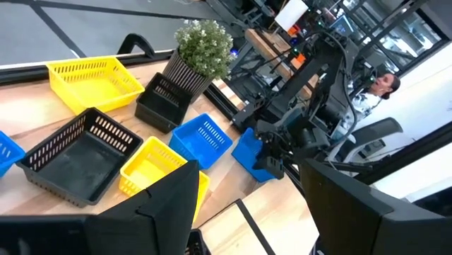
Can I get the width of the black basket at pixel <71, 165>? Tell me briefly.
Around 4.7 inches across.
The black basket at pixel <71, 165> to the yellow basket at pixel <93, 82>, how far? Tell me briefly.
Approximately 8.6 inches.
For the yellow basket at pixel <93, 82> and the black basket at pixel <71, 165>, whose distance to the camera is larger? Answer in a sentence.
The more distant is the yellow basket.
